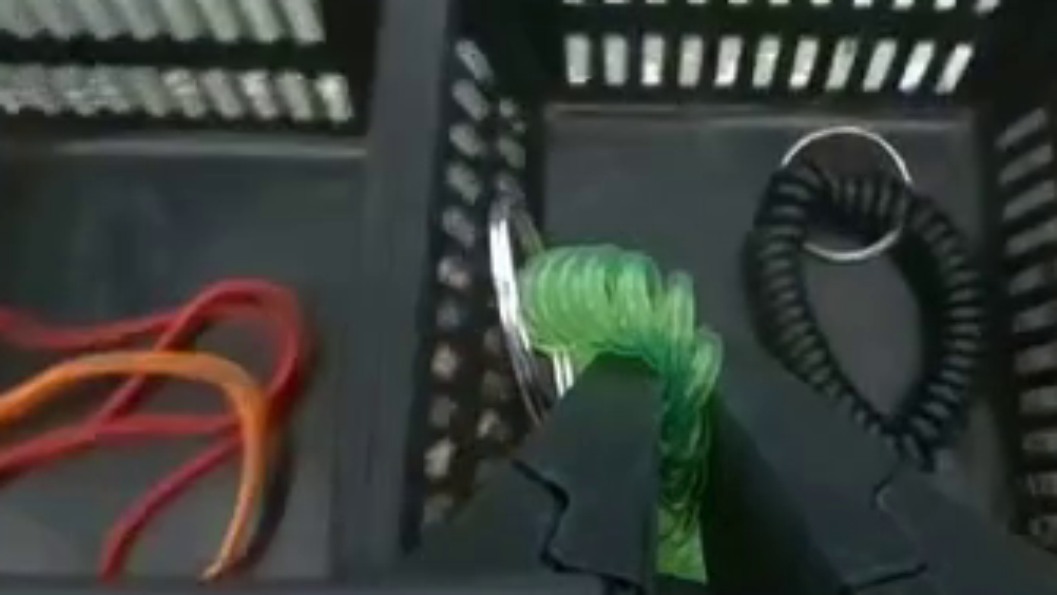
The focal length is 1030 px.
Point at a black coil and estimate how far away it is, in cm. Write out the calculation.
Location: (865, 204)
Edges: (758, 212), (980, 374)
Size in the image = sqrt((980 - 758)^2 + (374 - 212)^2) = 275 px
Real size: about 4.7 cm
Depth = focal length * real size / size in the image = 1030 * 4.7 / 275 = 17.6 cm
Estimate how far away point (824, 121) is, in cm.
19.6
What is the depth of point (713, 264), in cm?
19.0
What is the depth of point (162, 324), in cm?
18.6
